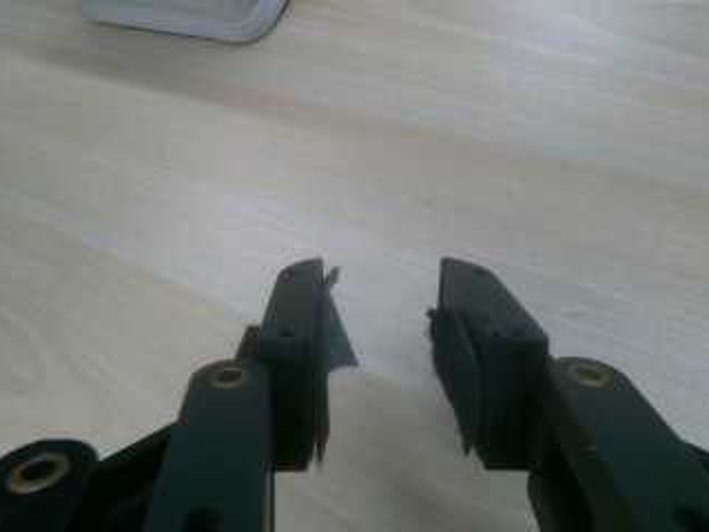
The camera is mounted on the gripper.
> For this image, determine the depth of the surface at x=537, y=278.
13.4cm.
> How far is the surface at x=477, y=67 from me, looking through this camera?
16.7cm.
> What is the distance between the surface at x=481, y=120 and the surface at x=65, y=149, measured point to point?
16.4cm.
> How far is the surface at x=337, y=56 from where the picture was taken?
18.3cm.
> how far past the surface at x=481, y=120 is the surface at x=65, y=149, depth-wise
3.4cm.
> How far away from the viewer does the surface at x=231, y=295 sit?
15.1cm.
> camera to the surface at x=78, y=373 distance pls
15.0cm.
